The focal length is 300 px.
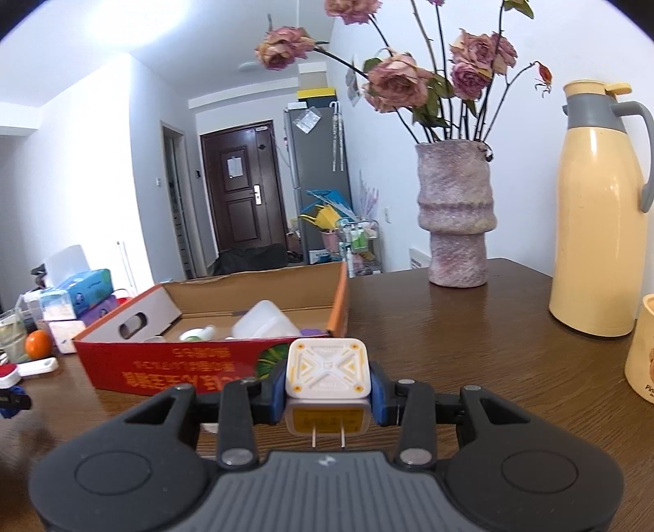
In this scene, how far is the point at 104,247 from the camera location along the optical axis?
92.34 inches

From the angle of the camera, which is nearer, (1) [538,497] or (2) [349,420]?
(1) [538,497]

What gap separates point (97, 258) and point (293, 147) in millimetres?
2278

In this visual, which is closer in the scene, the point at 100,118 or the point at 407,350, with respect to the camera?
the point at 407,350

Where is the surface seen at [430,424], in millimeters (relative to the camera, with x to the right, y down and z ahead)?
(25, 32, 68)

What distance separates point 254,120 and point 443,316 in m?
4.738

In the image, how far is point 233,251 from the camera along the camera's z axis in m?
1.799

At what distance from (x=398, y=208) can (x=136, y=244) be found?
232.4 centimetres

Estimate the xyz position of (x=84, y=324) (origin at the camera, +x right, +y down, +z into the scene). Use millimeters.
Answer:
(-419, 50, 395)

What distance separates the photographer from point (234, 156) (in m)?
4.255

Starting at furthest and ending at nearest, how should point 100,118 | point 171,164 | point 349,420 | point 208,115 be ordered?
point 208,115
point 171,164
point 100,118
point 349,420

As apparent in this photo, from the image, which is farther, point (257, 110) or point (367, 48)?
point (257, 110)

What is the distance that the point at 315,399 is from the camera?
0.352ft

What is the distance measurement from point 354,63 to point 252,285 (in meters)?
2.115

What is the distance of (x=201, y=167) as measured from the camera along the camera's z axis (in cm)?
420.1

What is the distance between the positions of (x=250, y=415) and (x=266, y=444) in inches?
6.71

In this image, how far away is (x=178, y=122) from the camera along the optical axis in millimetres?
3283

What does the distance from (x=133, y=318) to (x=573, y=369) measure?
57.4 cm

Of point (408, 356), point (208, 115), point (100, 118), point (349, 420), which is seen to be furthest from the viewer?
point (208, 115)

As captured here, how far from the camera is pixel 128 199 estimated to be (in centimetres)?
225.6

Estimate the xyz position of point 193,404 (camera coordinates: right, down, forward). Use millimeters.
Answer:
(-41, 33, 81)

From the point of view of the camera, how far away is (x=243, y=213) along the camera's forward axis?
455.7 cm

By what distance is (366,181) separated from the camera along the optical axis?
7.292 feet
